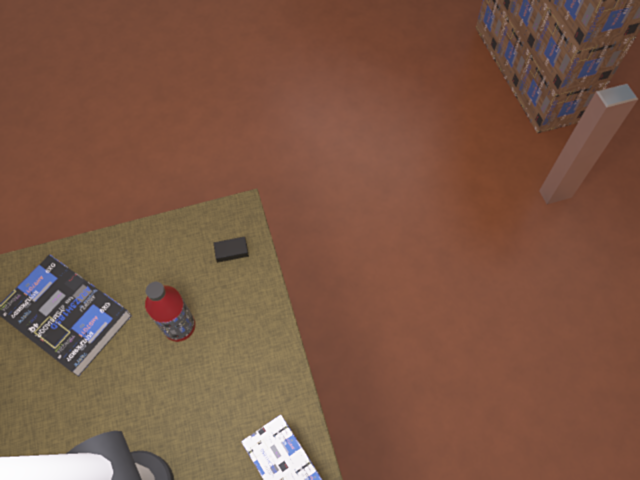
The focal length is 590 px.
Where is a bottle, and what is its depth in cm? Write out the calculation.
Pixel: (169, 312)
Opposite edges: (155, 321), (183, 300)
Apparent size = √((183 − 155)² + (321 − 300)²) = 35 px
Actual size ≈ 5.9 cm
Distance = focal length × actual size / apparent size = 590 × 5.9 / 35 = 99.5 cm
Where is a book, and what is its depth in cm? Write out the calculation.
Pixel: (63, 314)
Opposite edges: (38, 344), (87, 282)
Apparent size = √((87 − 38)² + (344 − 282)²) = 79 px
Actual size ≈ 14.2 cm
Distance = focal length × actual size / apparent size = 590 × 14.2 / 79 = 106.1 cm
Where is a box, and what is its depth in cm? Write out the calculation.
Pixel: (231, 249)
Opposite edges: (215, 252), (246, 246)
Apparent size = √((246 − 215)² + (252 − 246)²) = 32 px
Actual size ≈ 6.4 cm
Distance = focal length × actual size / apparent size = 590 × 6.4 / 32 = 118.0 cm
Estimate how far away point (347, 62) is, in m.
2.385
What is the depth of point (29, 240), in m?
2.032
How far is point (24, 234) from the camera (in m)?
2.043
